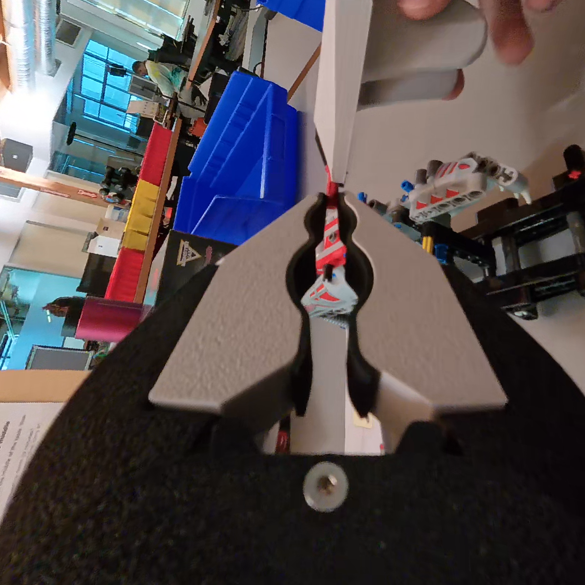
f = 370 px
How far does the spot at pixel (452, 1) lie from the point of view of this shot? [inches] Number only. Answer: 4.4
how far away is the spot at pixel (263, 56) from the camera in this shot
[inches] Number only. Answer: 30.6
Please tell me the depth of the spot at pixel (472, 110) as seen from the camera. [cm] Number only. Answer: 22.4
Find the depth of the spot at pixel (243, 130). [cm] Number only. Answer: 56.9
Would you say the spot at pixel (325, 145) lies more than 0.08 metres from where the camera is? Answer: yep
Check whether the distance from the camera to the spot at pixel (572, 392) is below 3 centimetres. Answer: nope
